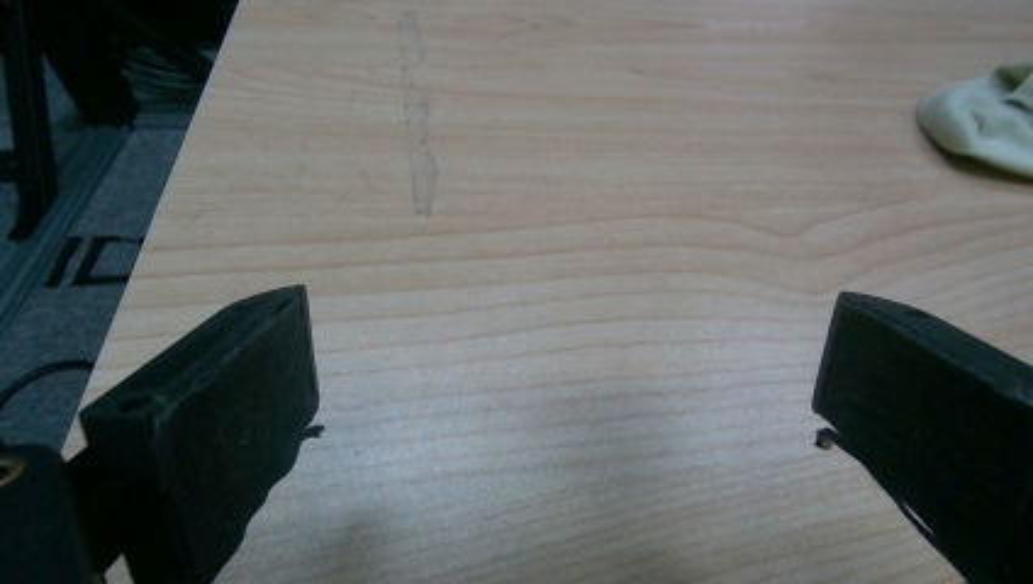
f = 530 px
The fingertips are 2.7 cm off the table.
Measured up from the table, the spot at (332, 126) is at 0.0 cm.
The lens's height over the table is 11.7 cm.
